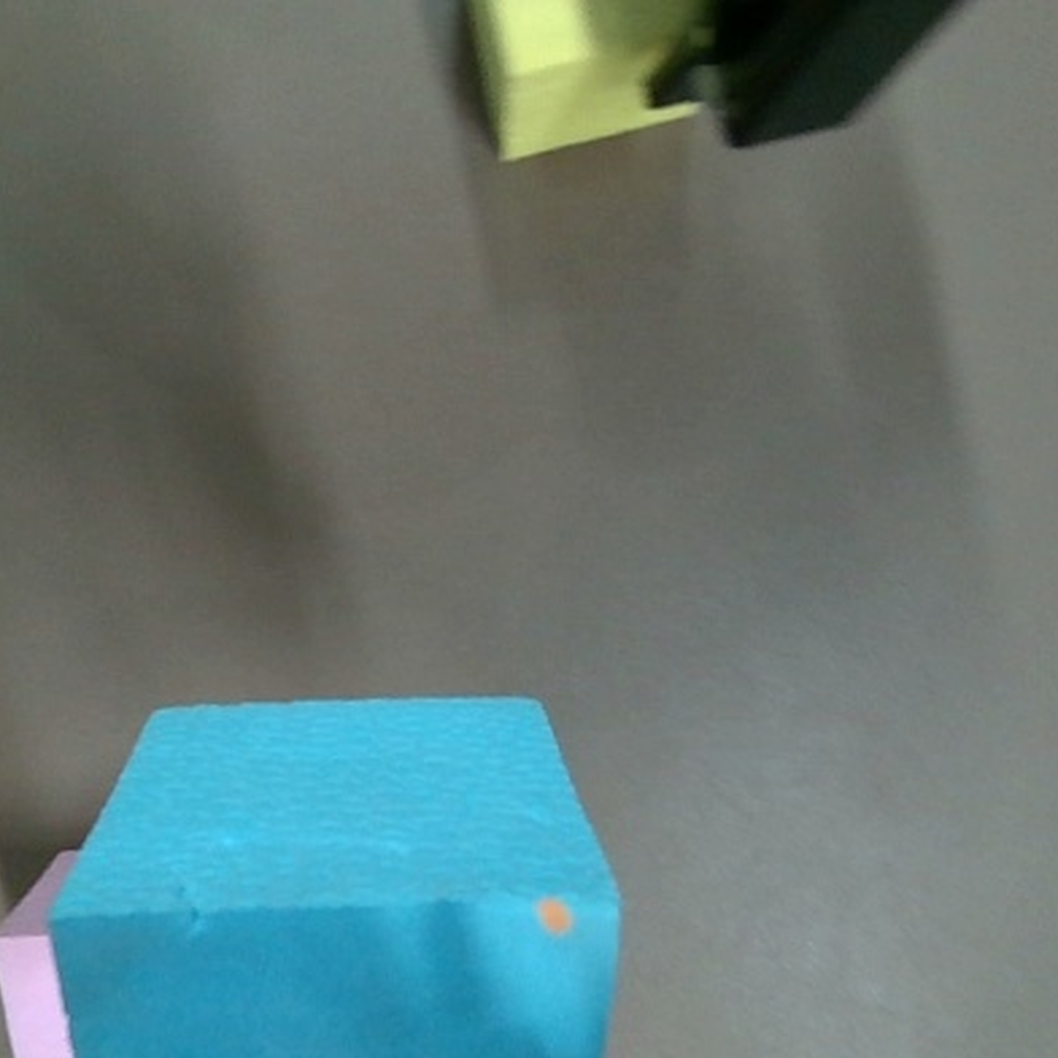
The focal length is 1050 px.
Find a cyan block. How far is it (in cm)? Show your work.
Pixel: (336, 916)
Edge pixels: (66, 997), (611, 997)
Size in the image = 611 - 66 = 545 px
True size ≈ 5.7 cm
Distance from the camera = focal length × true size / size in the image = 1050 × 5.7 / 545 = 11.0 cm
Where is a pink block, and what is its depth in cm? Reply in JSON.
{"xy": [25, 970], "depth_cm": 28.9}
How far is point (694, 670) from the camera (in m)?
0.340
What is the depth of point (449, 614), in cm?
34.1
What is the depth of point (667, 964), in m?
0.352
